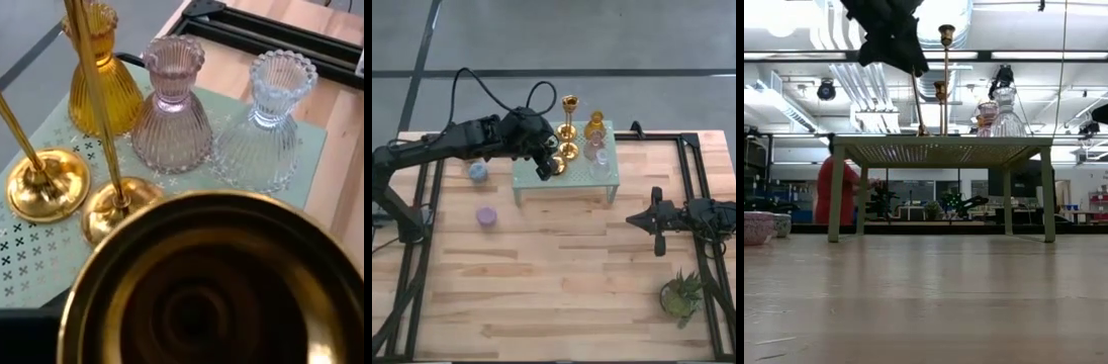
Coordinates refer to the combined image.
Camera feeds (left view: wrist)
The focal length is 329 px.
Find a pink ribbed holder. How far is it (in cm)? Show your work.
Position in the image: (172, 116)
Endpoints: (172, 36), (172, 173)
Size in the image = 173 - 36 = 137 px
True size ≈ 10.1 cm
Depth = focal length · true size / size in the image = 329 · 10.1 / 137 = 24.3 cm
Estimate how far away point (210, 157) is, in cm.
26.9
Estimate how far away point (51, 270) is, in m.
0.229
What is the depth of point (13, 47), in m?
1.796
